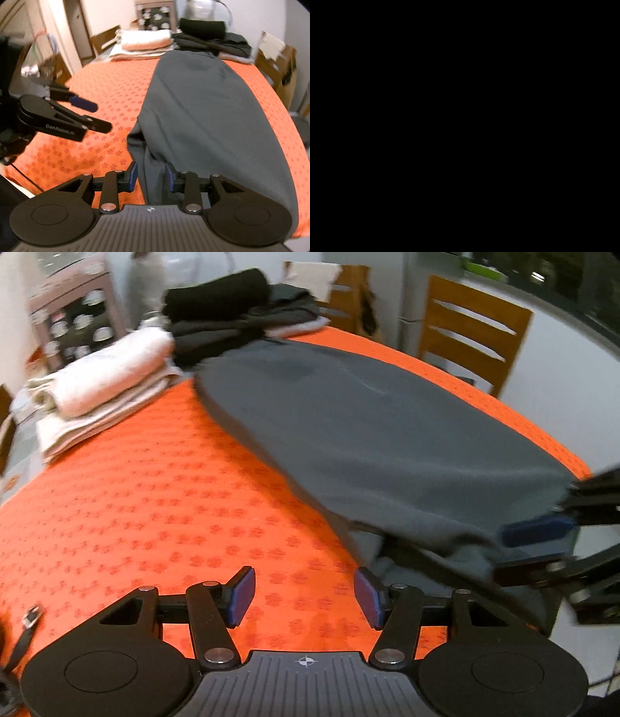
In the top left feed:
Which has the lower depth value, point (143, 138) or point (177, 23)?
point (143, 138)

Who is nearer to the camera, point (109, 43) or point (85, 158)?
point (85, 158)

Estimate the camera's range to the grey garment at (213, 116). Use cm. Leave out the unit.
25.3

What is the distance between the camera and point (59, 151) (cm)? Leave out the unit.
27.0

Checking: how far is point (233, 122) from my camera right now (cm)? Leave out the unit.
23.9

Estimate depth: point (179, 134). Use cm. Leave out the unit.
22.9

Could you tell me how far apart the grey garment at (213, 116) and point (109, 43) really are (cm)? Leave out the unit.
98.0

